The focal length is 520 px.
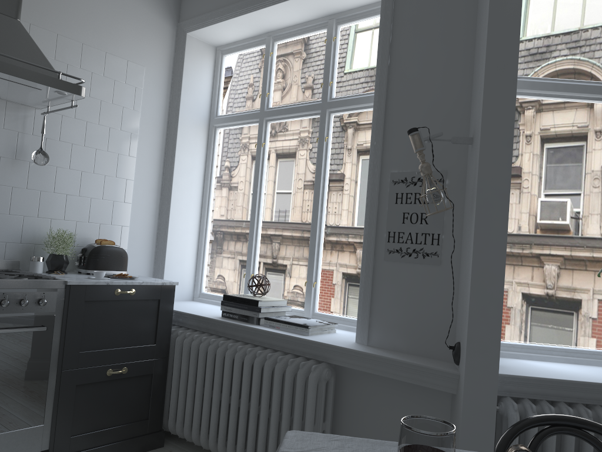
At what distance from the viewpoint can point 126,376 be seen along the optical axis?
3065mm

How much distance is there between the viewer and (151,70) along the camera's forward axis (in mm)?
3836

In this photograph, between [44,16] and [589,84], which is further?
[44,16]

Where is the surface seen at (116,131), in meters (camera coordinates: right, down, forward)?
(-1.29, -0.66, 3.63)

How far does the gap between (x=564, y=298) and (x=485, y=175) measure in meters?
1.03

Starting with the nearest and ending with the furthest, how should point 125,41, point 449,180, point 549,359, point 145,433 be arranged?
1. point 449,180
2. point 549,359
3. point 145,433
4. point 125,41

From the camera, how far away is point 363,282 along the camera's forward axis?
2.76 meters

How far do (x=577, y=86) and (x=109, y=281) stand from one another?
2762 millimetres

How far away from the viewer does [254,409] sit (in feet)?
9.34

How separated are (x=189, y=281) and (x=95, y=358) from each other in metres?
1.22

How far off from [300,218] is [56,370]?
1707 mm

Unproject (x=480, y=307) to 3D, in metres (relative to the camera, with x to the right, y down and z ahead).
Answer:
(0.72, 0.33, 2.10)

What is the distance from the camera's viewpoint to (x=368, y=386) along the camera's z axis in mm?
2678

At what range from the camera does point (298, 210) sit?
354 cm

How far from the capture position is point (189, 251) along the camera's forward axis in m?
4.05

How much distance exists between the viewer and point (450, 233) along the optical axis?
247cm

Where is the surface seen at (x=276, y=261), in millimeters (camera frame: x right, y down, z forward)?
(-170, 244, 3633)

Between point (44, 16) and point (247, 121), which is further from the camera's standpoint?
point (247, 121)

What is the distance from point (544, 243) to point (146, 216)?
267 cm

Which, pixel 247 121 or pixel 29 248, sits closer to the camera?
pixel 29 248

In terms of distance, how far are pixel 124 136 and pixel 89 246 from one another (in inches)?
32.8

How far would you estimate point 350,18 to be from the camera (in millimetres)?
3382

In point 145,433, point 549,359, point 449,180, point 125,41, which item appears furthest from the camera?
point 125,41
